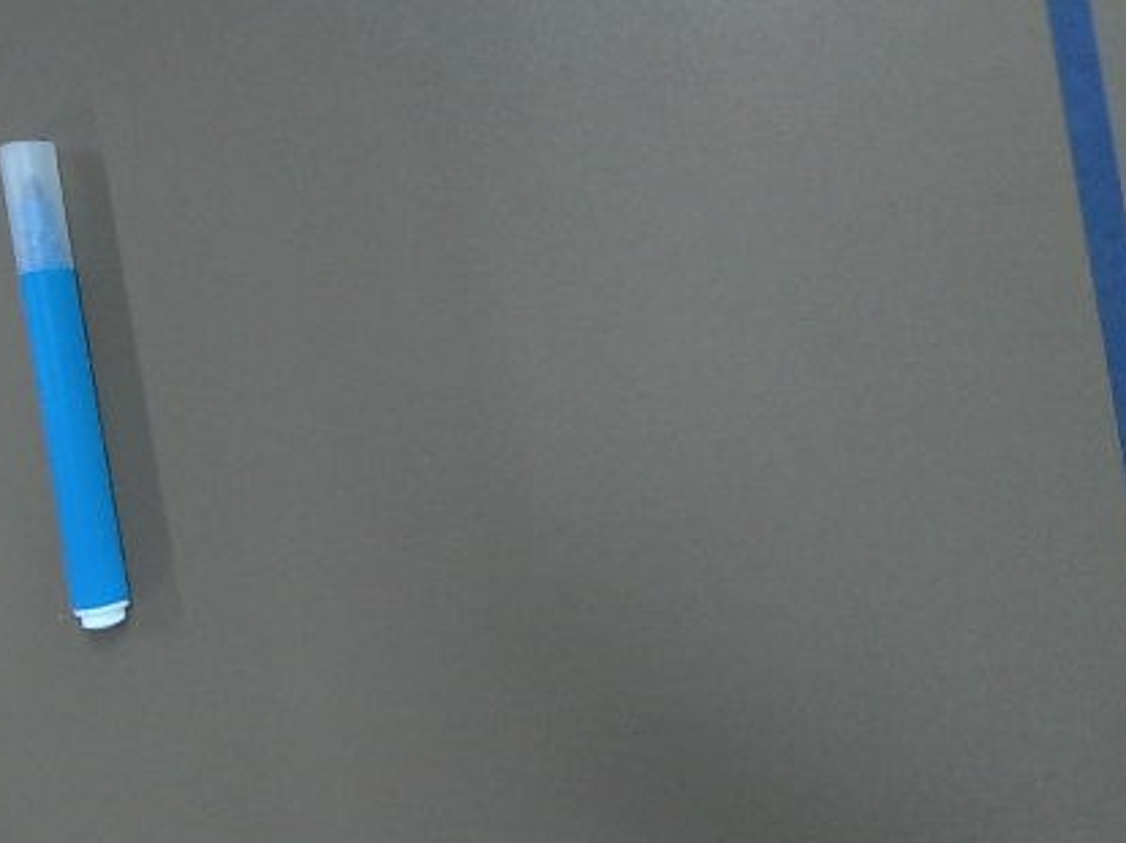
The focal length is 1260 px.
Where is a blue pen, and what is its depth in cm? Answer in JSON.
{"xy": [96, 577], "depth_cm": 33.7}
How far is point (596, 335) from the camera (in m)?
0.33
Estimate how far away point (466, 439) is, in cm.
33.3
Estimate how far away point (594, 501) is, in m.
0.33
